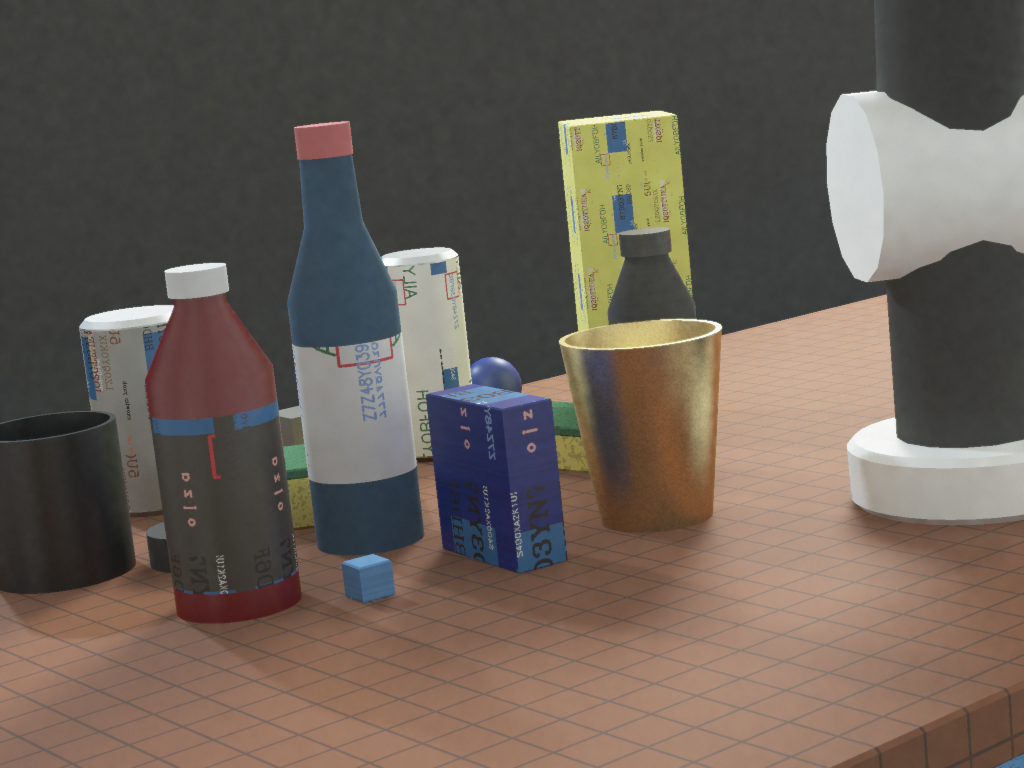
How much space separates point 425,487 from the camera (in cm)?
122.6

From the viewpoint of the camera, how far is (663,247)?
1154 mm

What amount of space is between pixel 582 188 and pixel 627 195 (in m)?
0.029

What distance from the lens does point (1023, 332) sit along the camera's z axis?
1.033 m

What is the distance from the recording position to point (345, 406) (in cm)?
106.8

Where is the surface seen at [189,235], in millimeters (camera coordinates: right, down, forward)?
(-275, -127, 1706)

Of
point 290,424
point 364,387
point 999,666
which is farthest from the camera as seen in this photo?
point 290,424

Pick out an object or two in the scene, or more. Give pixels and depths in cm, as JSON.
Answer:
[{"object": "cup", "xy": [648, 419], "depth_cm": 104.8}, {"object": "block", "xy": [368, 578], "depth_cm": 99.0}]

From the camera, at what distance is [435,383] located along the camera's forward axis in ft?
4.204

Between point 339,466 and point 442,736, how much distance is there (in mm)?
304

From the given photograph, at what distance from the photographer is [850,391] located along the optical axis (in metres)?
1.381

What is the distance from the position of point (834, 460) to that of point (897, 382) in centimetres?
13.5

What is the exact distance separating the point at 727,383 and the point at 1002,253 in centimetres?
45.1

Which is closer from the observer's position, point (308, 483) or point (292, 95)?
point (308, 483)

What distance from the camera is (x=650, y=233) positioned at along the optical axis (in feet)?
3.772

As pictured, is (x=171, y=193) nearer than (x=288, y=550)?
No

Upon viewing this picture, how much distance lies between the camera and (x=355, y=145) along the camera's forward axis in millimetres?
1805

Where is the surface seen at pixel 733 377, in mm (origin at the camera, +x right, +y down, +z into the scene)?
(164, -5, 1475)
